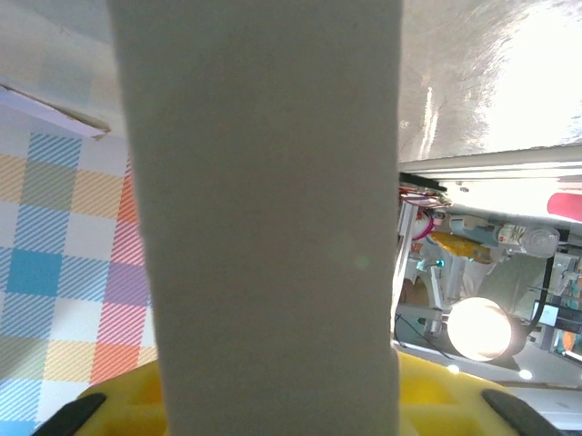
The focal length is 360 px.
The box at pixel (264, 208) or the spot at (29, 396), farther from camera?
spot at (29, 396)
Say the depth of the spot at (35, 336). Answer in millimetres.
710
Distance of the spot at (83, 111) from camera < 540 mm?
Yes
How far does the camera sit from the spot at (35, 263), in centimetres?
70
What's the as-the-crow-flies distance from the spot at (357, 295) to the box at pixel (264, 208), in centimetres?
2
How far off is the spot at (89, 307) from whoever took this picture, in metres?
0.73
